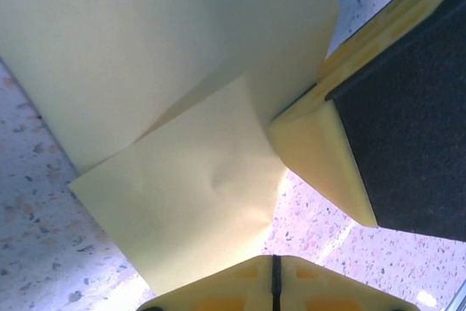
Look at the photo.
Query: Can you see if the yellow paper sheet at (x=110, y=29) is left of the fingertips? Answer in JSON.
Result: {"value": true}
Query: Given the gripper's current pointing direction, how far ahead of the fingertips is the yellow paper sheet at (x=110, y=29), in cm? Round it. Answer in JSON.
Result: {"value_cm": 4}
